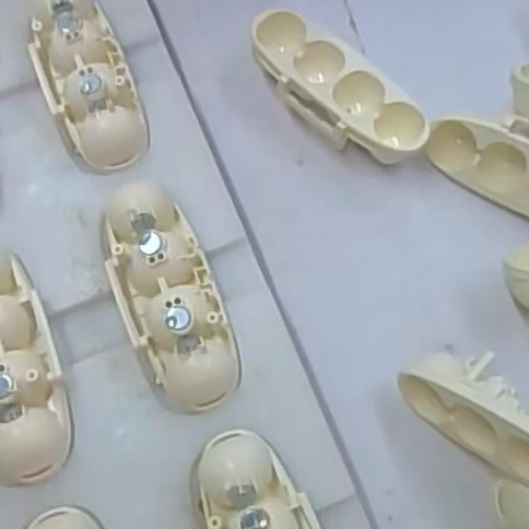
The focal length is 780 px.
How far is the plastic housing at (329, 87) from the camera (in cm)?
24.6
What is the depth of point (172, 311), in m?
0.20
